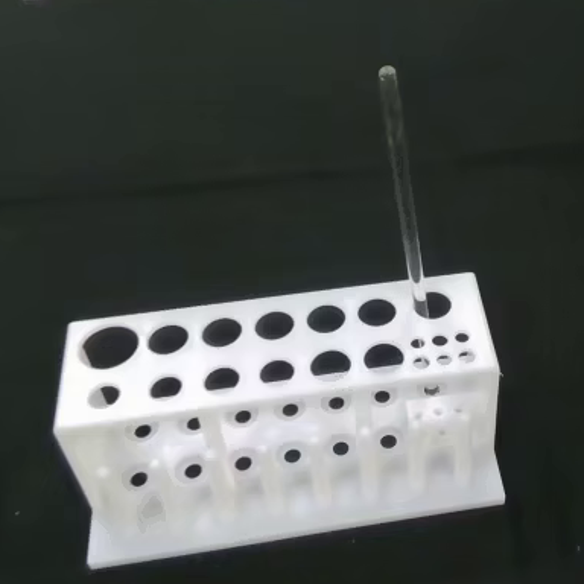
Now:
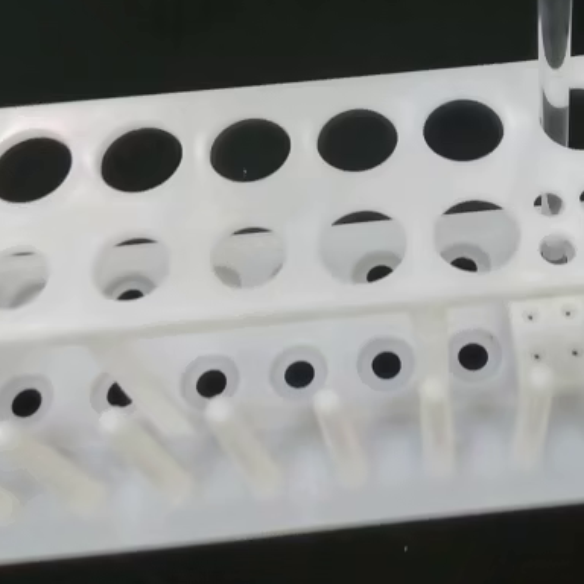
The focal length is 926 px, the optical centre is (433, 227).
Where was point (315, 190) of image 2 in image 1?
[306, 342]
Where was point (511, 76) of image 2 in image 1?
[398, 288]
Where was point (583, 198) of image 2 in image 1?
[433, 340]
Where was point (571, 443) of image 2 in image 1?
[441, 481]
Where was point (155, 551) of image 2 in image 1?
[216, 551]
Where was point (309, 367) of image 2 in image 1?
[298, 452]
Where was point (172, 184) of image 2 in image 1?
[238, 342]
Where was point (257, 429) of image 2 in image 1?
[270, 484]
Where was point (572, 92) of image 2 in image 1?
[427, 293]
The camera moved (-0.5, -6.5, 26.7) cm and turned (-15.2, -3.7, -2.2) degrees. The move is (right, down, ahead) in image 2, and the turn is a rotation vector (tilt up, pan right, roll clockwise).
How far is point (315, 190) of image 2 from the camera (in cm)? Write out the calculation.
In image 1: (306, 342)
Lens distortion: small
Corrected for the turn = (306, 342) rotated by (15.2, 3.7, 2.2) degrees = (367, 91)
Parallax in y = 91 - 190 = -99 px
Pixels from centre = 91 - 227 = -136 px
Depth = (focal length * move down - pixels from centre * move ahead) / parallax = (926 * (-6.5) - (-136) * 26.7) / (-99) = (-6019 - (-3631.2)) / (-99) = -2387.8 / (-99) = 24.1 cm
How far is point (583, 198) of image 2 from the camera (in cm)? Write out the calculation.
In image 1: (433, 340)
Lens distortion: small
Corrected for the turn = (433, 340) rotated by (15.2, 3.7, 2.2) degrees = (494, 94)
Parallax in y = 94 - 198 = -104 px
Pixels from centre = 94 - 227 = -133 px
Depth = (focal length * move down - pixels from centre * move ahead) / parallax = (926 * (-6.5) - (-133) * 26.7) / (-104) = (-6019 - (-3551.1)) / (-104) = -2467.9 / (-104) = 23.7 cm
